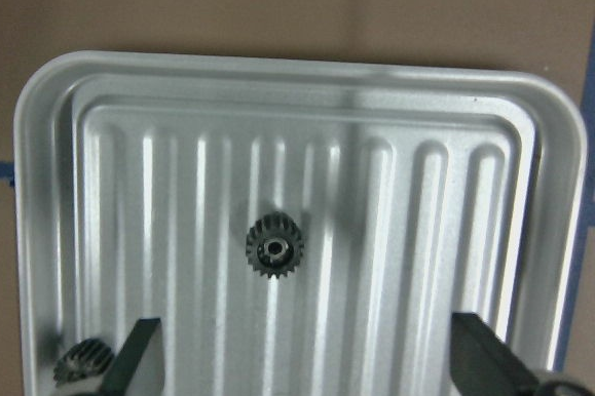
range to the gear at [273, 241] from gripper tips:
0.03 metres.
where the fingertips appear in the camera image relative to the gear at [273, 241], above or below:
Below.
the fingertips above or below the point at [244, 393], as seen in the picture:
Above.
